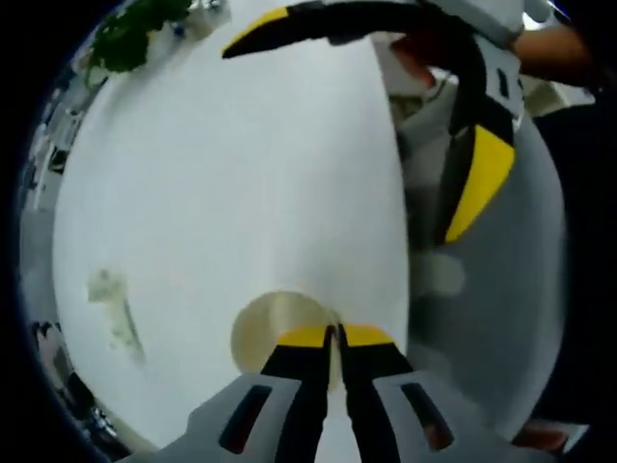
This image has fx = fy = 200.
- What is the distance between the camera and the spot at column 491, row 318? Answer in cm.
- 15.7 centimetres
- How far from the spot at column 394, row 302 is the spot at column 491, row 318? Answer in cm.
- 11.8 centimetres
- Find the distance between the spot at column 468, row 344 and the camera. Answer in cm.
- 17.2 centimetres
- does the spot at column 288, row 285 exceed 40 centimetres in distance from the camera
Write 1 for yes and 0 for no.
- 0
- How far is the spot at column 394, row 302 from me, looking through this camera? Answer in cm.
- 21.8 centimetres
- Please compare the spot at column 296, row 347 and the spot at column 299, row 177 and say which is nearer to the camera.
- The spot at column 296, row 347
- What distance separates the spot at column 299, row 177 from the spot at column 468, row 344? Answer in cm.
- 27.9 centimetres
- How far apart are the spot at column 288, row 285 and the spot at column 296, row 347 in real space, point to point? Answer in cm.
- 13.2 centimetres
